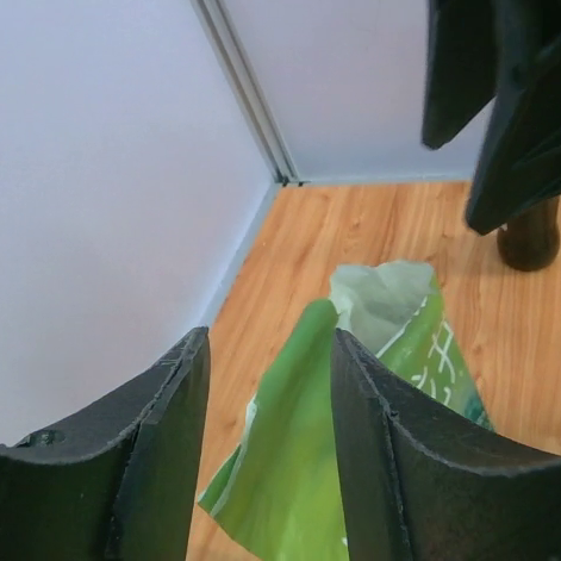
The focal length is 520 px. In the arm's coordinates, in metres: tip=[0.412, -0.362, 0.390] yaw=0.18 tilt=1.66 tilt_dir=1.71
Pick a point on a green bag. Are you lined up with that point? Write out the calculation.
Green bag: pixel (269, 498)
Going straight down, the gripper lands: below the image
Gap right in the image ≈ -0.050 m
Gap up in the image ≈ 0.005 m
Image right, in the arm's axes = (cos(yaw), sin(yaw)) = (cos(0.18), sin(0.18)) = (0.984, 0.179)
Image up, in the arm's axes = (-sin(yaw), cos(yaw)) = (-0.179, 0.984)
Move = gap right * image right + gap up * image up = -0.050 * (0.984, 0.179) + 0.005 * (-0.179, 0.984) = (-0.050, -0.004) m
Target = tip + move = (0.412, -0.362) + (-0.050, -0.004) = (0.362, -0.366) m
Distance to move = sqrt((-0.050)^2 + (-0.004)^2) = 0.050 m
Lined up (within 0.02 m)? 0.050 >= 0.02, so no
